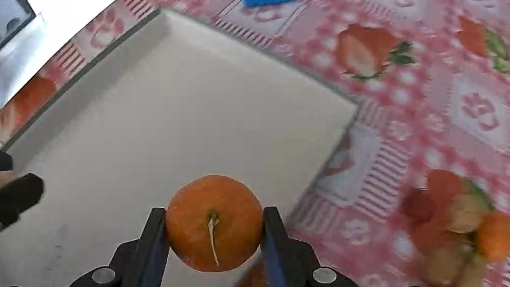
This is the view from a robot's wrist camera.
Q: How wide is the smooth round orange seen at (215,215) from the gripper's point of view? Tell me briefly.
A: About 3.3 centimeters across.
